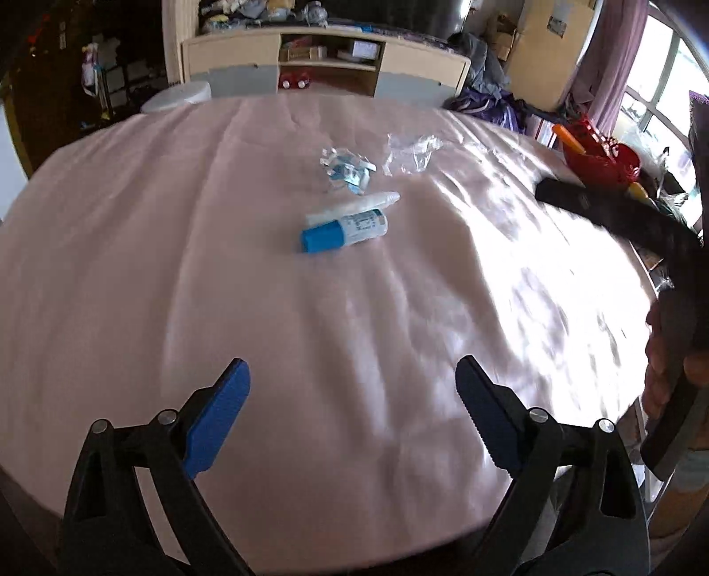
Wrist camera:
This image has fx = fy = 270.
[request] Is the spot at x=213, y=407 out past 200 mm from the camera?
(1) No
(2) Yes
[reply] (1) No
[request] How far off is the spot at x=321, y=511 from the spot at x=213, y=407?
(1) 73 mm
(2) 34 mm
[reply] (1) 73 mm
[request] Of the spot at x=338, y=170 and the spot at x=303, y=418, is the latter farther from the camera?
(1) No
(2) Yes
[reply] (1) No
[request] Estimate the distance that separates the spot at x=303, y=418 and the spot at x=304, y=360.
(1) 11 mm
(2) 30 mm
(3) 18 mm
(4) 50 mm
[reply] (2) 30 mm
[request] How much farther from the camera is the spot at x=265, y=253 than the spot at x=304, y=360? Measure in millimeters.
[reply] 32 mm
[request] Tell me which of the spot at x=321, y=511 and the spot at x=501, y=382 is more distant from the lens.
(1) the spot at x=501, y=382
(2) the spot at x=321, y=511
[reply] (1) the spot at x=501, y=382
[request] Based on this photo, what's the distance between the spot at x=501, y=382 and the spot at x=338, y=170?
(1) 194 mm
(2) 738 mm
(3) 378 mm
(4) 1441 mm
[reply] (1) 194 mm
